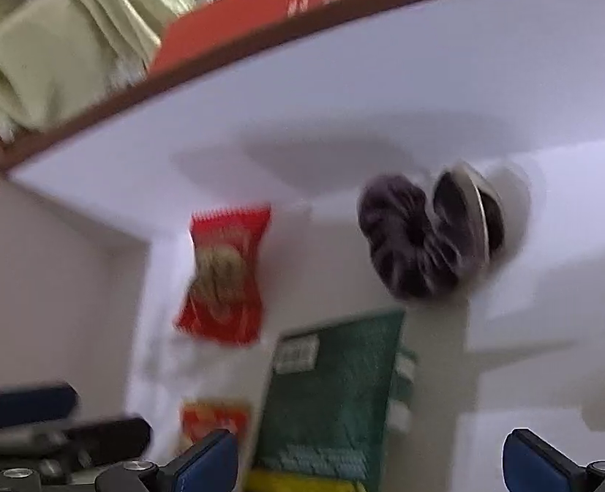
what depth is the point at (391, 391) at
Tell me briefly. About 7.5 inches from the camera.
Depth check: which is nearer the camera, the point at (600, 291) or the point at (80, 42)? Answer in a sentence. The nearer one is the point at (600, 291).
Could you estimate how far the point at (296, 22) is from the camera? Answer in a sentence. The camera is 8.1 inches from the point at (296, 22).
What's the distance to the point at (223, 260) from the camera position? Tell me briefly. About 11.0 inches.
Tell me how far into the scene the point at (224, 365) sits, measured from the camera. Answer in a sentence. The depth is 11.2 inches.
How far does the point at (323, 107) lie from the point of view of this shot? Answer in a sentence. The point at (323, 107) sits about 9.4 inches away.
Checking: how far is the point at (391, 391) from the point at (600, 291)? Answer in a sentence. My estimate is 4.0 inches.
